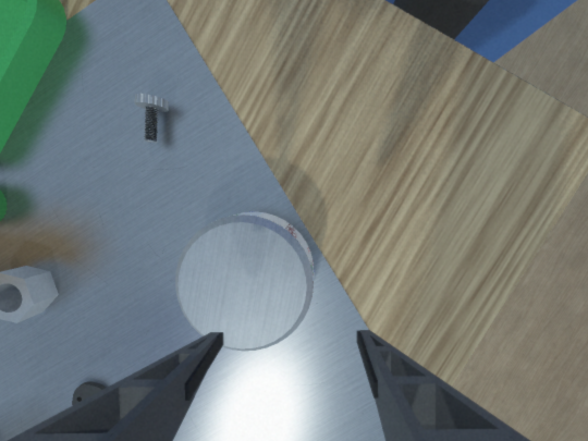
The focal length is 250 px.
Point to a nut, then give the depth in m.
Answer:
[9,297], 0.199 m

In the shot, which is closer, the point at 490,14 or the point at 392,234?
the point at 392,234

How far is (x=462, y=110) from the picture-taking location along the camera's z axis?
6.46 inches

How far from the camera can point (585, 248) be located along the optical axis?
749 mm

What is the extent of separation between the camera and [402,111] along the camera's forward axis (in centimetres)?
16.8

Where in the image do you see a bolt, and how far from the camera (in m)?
[151,113], 0.171 m

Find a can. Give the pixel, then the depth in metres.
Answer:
(246,280), 0.153 metres

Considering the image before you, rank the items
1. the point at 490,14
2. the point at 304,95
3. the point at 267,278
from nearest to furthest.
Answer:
the point at 267,278
the point at 304,95
the point at 490,14

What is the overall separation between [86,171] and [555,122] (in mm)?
336

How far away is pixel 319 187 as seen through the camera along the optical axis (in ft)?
0.59

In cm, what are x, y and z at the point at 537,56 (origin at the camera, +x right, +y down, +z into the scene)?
(75.7, -51.0, 70.2)

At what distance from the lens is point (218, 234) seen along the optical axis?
15.2 centimetres

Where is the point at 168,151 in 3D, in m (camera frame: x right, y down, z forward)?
(-0.090, -0.050, 0.186)

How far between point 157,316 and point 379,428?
18.8cm

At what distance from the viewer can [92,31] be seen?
182 millimetres

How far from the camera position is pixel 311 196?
180 millimetres

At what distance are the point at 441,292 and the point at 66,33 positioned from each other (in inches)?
12.82

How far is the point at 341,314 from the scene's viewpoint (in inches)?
7.33

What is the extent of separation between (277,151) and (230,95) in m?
0.05
